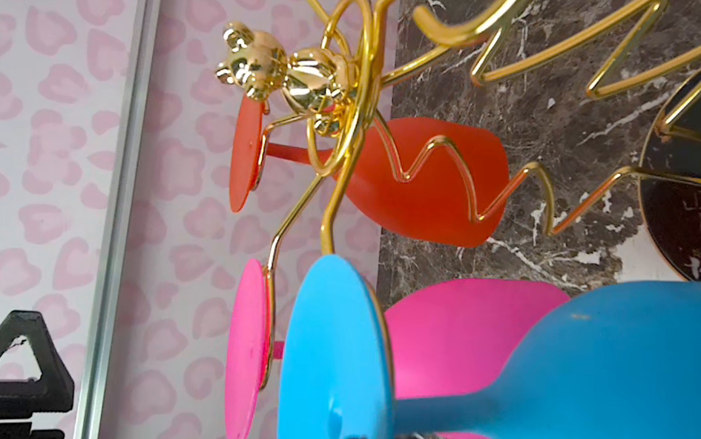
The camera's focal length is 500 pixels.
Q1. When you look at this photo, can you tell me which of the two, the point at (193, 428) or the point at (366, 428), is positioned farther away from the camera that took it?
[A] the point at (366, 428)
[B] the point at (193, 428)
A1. B

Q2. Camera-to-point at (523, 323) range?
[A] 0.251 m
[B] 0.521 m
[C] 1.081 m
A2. A

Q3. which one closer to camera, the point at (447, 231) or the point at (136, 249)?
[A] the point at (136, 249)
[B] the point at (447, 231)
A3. B

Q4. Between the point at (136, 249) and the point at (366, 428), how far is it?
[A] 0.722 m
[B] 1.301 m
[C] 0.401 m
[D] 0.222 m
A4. A

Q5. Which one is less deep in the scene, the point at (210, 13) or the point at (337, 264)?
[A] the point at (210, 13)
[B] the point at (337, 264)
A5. B

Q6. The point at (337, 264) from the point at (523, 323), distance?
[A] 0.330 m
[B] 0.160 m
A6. B

